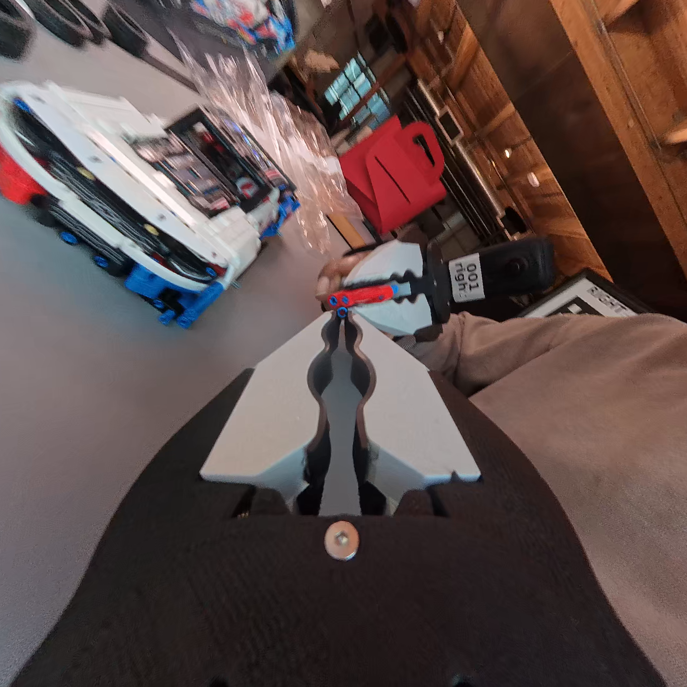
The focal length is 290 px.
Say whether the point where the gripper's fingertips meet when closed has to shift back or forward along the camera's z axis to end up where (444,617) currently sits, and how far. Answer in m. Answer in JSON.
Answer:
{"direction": "back", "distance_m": 0.111}

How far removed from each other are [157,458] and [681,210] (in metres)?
4.893

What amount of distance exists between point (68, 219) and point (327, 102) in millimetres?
6033

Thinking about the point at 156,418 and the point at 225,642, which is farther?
the point at 156,418

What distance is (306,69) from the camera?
10.088 feet

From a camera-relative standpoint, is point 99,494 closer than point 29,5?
Yes

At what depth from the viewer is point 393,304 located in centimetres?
16.9

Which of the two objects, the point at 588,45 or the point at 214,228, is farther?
the point at 588,45

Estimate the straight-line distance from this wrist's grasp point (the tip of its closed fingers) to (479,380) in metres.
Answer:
0.338

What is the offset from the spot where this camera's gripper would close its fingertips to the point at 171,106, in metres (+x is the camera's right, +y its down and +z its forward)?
(-0.201, -0.262, 0.183)

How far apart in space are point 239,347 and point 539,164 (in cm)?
655.3

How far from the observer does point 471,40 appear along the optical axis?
172.67 inches

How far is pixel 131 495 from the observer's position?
0.198 ft

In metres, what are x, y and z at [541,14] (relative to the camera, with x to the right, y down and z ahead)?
(1.921, -3.200, 2.800)

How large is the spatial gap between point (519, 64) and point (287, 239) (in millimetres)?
4330

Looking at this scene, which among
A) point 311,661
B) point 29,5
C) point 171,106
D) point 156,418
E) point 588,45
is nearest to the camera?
point 311,661

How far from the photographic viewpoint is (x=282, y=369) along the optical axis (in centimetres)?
9.6

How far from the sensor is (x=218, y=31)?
44.9cm

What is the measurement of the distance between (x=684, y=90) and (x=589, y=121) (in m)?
0.668

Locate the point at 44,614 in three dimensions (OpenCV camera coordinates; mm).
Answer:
(-83, 75, 80)

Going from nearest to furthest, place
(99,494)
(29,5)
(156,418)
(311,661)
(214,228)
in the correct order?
(311,661), (99,494), (156,418), (214,228), (29,5)

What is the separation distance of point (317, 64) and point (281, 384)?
13.672 ft

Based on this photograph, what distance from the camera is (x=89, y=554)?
93 millimetres

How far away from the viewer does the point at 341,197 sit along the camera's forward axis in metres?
0.630

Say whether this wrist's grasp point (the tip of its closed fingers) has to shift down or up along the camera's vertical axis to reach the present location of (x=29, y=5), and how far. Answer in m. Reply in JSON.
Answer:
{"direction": "up", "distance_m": 0.245}

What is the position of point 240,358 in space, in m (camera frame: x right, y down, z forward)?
(-0.070, 0.010, 0.195)

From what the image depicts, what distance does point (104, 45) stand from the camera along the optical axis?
0.290 metres
